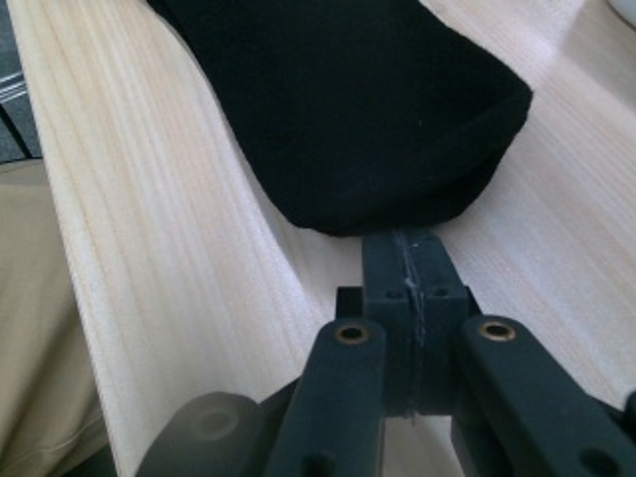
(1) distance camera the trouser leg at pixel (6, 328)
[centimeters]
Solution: 23.4cm
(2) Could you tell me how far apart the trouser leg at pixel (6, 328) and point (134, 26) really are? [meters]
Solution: 0.165m
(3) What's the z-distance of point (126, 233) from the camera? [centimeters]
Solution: 13.3cm
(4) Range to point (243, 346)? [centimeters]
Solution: 11.2cm
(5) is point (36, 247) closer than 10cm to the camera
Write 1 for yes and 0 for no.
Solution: 0
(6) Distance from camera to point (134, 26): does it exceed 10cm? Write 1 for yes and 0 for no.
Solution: 1
